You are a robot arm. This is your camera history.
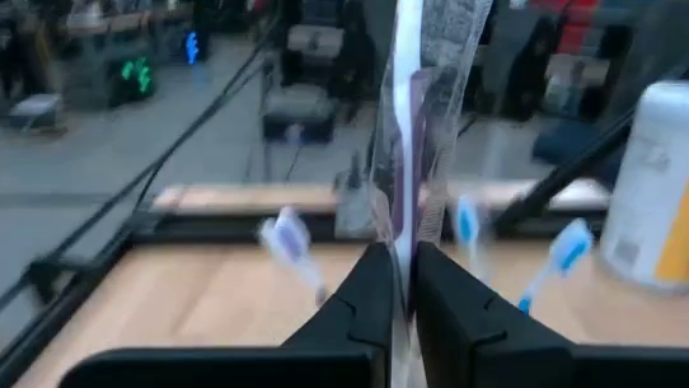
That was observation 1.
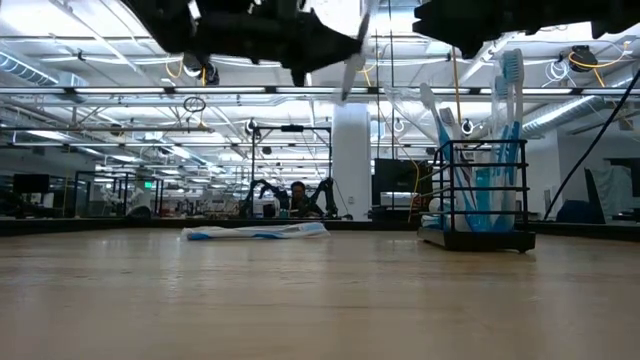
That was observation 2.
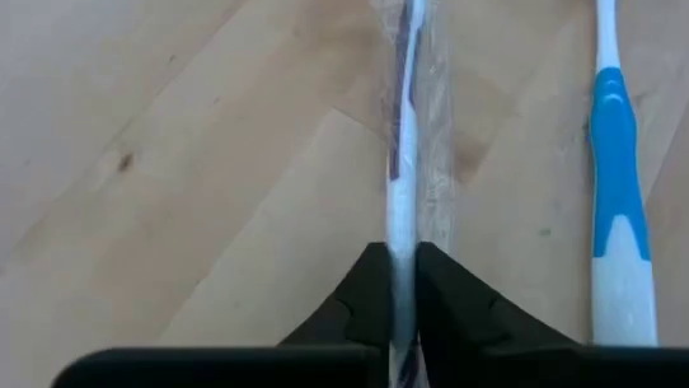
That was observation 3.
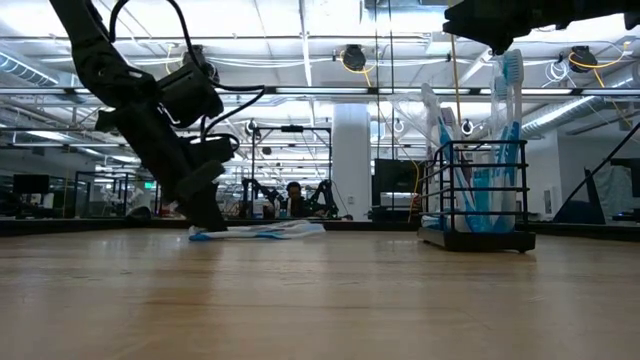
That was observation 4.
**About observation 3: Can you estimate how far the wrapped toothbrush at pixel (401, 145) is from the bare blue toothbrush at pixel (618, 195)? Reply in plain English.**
The direct distance between the bare blue toothbrush at pixel (618, 195) and the wrapped toothbrush at pixel (401, 145) works out to 0.05 m.

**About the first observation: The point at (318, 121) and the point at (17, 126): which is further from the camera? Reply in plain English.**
Checking the point at (318, 121) against the point at (17, 126), the farther from the camera turns out to be the point at (17, 126).

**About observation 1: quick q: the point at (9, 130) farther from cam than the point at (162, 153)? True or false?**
true

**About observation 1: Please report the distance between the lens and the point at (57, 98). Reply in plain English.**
From where the picture was taken, the point at (57, 98) is about 3.79 m away.

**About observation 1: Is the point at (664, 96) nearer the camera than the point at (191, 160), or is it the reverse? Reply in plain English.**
Of the point at (664, 96) and the point at (191, 160), the camera is closer to the point at (664, 96).

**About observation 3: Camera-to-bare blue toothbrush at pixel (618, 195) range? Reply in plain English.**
From where the picture was taken, the bare blue toothbrush at pixel (618, 195) is about 0.09 m away.

